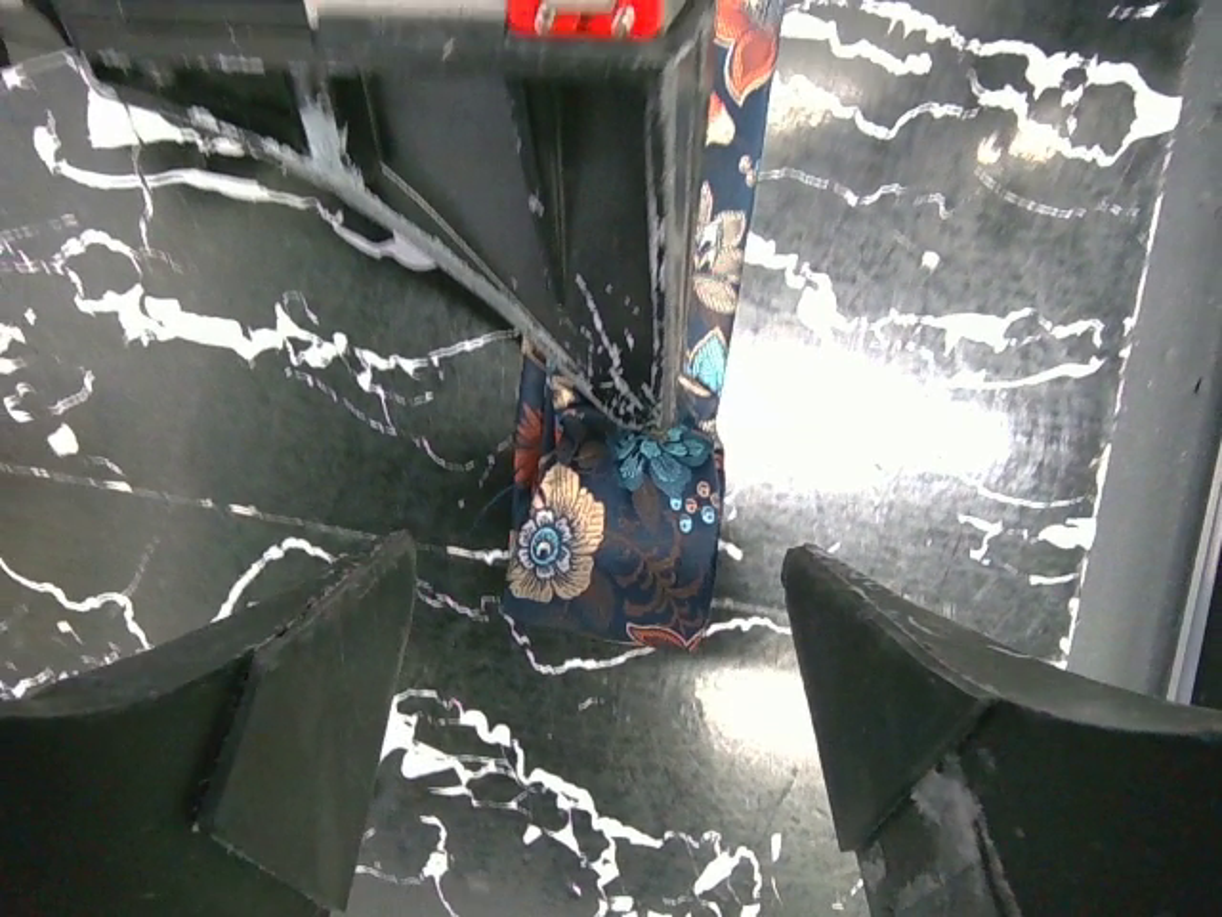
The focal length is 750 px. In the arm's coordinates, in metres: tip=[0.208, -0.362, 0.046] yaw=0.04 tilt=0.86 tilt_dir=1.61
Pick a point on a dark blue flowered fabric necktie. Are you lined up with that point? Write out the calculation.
Dark blue flowered fabric necktie: pixel (617, 507)
Spot straight below the gripper: (604, 554)
Offset right in the image: about 0.002 m
Offset up in the image: about 0.011 m
Image right, in the arm's axes = (cos(yaw), sin(yaw)) = (cos(0.04), sin(0.04)) = (0.999, 0.040)
Image up, in the arm's axes = (-sin(yaw), cos(yaw)) = (-0.040, 0.999)
Move = offset right * image right + offset up * image up = 0.002 * (0.999, 0.040) + 0.011 * (-0.040, 0.999) = (0.002, 0.011) m
Target = tip + move = (0.208, -0.362) + (0.002, 0.011) = (0.210, -0.351) m
Distance to move = sqrt(0.002^2 + 0.011^2) = 0.011 m
Lined up (within 0.02 m)? 0.011 < 0.02, so yes
